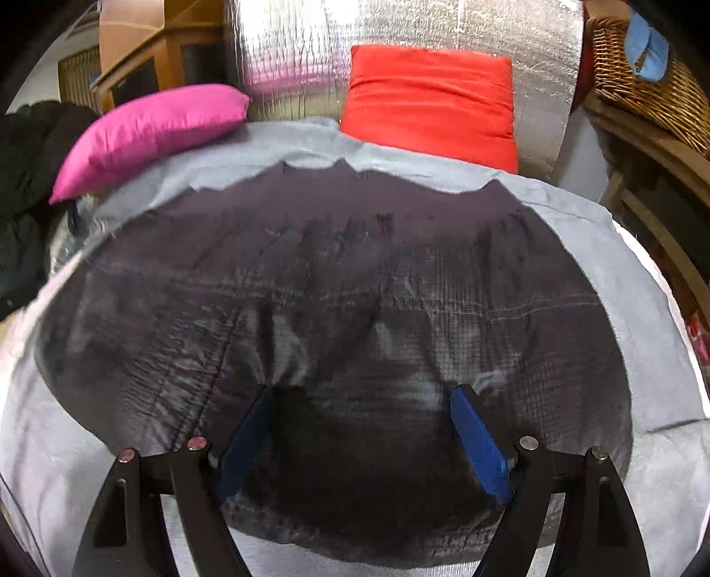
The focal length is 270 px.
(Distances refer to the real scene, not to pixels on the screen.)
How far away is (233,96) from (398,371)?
502mm

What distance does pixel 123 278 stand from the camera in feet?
0.522

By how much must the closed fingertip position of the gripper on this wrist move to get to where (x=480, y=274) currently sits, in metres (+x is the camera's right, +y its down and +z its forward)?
(0.074, -0.059, 0.028)

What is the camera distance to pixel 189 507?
1.64 inches

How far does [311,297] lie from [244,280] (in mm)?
46

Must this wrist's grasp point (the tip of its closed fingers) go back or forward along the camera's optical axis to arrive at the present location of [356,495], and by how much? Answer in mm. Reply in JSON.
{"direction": "back", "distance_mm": 42}

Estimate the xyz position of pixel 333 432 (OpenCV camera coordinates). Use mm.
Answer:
(-10, 50, 104)

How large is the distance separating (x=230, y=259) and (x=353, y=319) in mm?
98

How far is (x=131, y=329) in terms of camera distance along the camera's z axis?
130 millimetres

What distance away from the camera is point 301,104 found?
2.023 ft

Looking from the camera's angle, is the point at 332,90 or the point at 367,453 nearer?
the point at 367,453

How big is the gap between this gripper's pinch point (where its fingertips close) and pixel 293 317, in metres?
0.048

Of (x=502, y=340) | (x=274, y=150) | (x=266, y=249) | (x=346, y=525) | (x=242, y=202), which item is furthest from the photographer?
(x=274, y=150)

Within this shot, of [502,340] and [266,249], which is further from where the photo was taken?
[266,249]

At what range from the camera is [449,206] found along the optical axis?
228mm

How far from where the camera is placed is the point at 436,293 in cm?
14.8

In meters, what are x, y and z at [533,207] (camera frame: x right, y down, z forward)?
(0.249, -0.148, 0.315)

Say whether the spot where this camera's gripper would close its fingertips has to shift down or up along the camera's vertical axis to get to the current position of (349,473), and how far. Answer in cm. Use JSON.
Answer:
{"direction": "down", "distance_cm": 2.7}

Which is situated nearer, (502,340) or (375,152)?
(502,340)

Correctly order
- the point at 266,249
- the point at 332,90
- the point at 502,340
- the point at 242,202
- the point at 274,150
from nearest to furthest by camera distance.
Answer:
the point at 502,340, the point at 266,249, the point at 242,202, the point at 274,150, the point at 332,90

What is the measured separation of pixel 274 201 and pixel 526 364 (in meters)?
0.245

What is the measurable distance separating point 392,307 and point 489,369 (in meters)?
0.059

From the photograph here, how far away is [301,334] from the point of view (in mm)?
130

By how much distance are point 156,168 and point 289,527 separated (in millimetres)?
518

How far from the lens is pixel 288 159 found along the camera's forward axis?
1.151 ft

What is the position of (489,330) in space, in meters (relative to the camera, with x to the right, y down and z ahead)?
(0.068, 0.011, 0.132)

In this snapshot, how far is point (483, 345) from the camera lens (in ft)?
0.416
